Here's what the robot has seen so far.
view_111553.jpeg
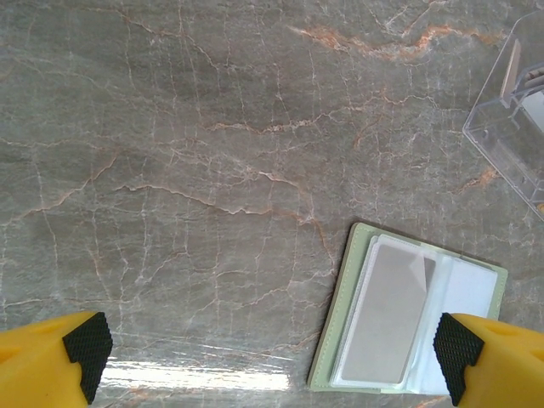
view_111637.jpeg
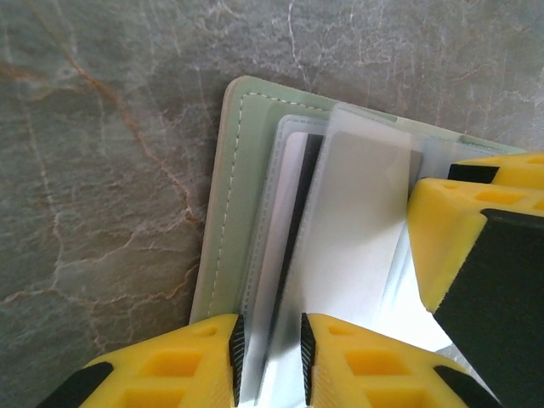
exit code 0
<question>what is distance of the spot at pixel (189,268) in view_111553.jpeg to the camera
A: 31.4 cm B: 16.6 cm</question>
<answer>B</answer>
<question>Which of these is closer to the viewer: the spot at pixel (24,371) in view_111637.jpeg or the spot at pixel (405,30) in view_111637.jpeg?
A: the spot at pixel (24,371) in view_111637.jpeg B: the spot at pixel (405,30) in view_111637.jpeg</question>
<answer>A</answer>
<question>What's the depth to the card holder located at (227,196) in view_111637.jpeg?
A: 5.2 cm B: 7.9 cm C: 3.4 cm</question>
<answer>B</answer>
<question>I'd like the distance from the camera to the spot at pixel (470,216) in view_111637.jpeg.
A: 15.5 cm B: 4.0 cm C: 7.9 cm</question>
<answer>C</answer>
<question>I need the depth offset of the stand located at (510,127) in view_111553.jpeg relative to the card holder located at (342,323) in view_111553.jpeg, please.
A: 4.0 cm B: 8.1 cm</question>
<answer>A</answer>
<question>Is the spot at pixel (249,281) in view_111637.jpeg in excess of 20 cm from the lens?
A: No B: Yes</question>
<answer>A</answer>
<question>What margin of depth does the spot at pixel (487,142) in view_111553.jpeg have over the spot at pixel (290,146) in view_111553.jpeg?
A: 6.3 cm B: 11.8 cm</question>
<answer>A</answer>
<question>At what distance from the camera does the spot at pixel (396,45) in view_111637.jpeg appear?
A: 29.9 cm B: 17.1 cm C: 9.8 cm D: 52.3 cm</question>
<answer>C</answer>
